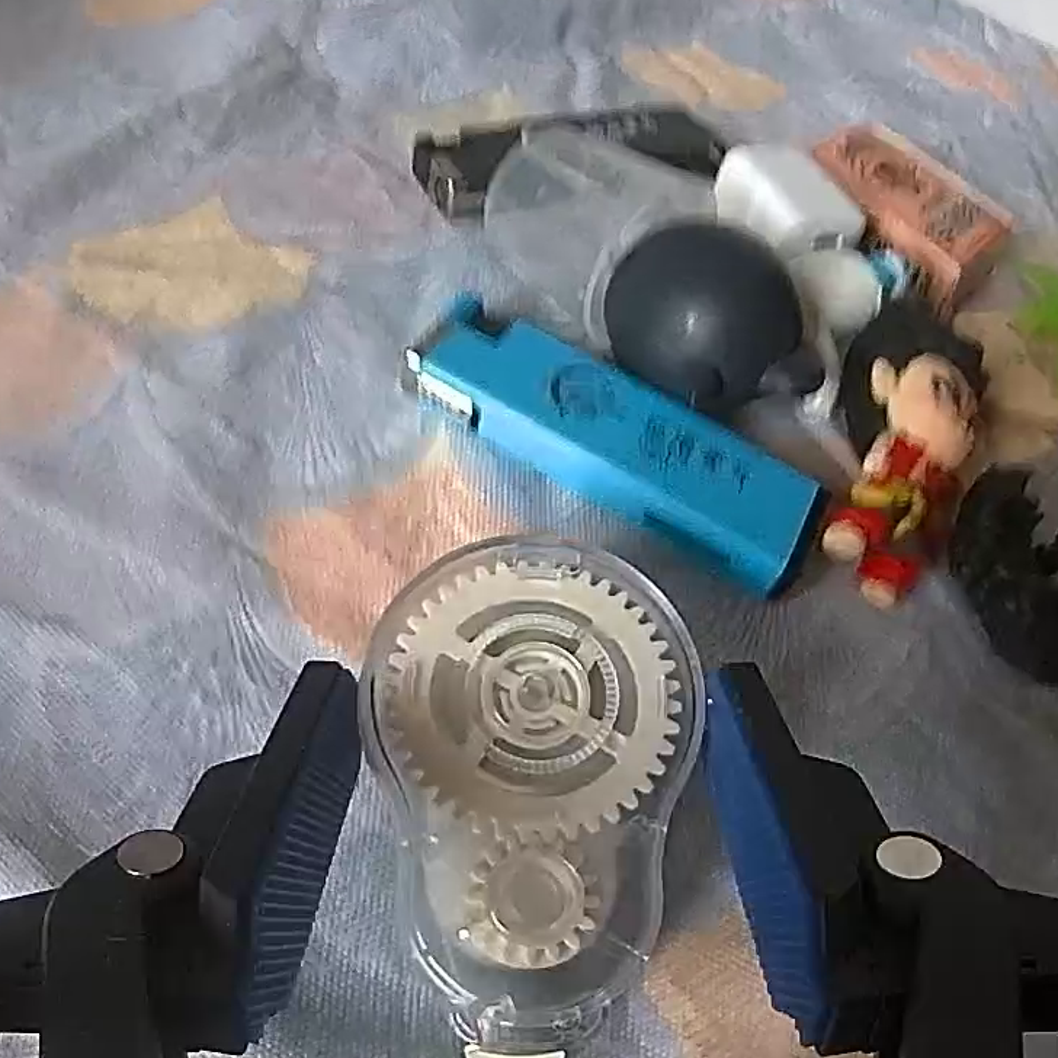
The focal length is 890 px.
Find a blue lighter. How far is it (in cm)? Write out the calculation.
Pixel: (609, 438)
Opposite edges: (427, 337), (807, 546)
Apparent size = sqrt((807 - 427)**2 + (546 - 337)**2) = 434 px
True size ~ 7.8 cm
Depth = focal length * true size / apparent size = 890 * 7.8 / 434 = 16.0 cm
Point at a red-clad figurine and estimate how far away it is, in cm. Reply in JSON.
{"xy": [909, 380], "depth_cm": 16.1}
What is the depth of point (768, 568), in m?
0.15
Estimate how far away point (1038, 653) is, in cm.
14.4
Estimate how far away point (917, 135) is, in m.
0.28
